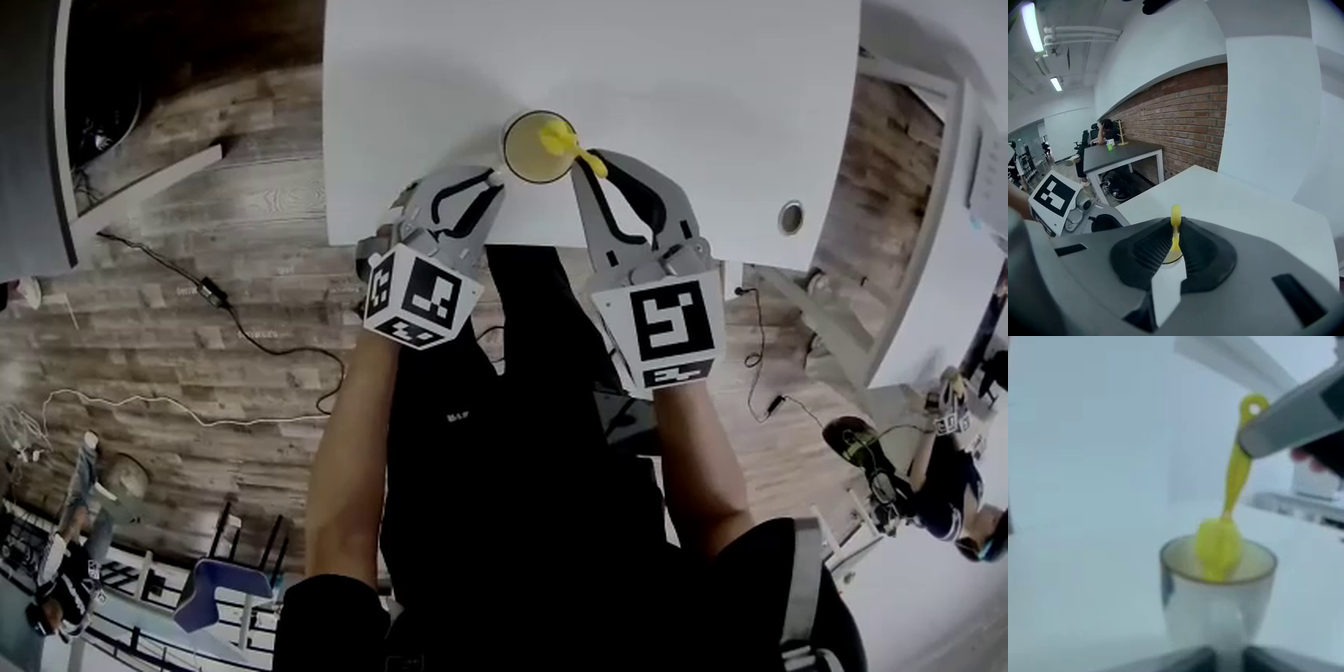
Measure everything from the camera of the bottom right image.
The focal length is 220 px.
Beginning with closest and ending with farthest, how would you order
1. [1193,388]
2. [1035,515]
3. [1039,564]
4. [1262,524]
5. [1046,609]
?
[1046,609]
[1039,564]
[1035,515]
[1262,524]
[1193,388]

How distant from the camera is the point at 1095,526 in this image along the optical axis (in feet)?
1.60

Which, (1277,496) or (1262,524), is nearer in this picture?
(1262,524)

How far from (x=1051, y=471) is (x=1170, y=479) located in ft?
1.61

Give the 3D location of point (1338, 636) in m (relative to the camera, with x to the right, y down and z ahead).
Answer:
(0.158, 0.130, 0.155)

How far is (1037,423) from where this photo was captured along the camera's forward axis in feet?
1.41

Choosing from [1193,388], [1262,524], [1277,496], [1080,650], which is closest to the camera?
[1080,650]

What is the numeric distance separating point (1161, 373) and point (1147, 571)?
527mm

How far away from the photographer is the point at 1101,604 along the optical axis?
0.23 meters

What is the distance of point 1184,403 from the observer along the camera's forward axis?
0.86m

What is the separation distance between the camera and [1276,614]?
20.1 cm

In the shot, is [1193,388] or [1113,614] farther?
[1193,388]

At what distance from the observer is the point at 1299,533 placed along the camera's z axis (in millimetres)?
466

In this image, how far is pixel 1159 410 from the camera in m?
0.60

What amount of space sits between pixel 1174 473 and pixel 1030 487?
21.64 inches

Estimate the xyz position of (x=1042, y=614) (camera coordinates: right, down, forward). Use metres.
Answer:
(-0.148, 0.111, 0.209)

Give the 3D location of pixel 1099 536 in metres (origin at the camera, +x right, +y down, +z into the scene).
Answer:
(-0.150, 0.060, 0.429)

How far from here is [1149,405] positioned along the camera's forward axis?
58.1 centimetres

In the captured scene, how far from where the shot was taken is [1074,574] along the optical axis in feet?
0.95

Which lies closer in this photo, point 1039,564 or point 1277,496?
point 1039,564

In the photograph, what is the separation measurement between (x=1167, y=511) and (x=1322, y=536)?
1.369 ft

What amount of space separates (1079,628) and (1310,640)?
22.5cm

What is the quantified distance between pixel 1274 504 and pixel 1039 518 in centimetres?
118.2
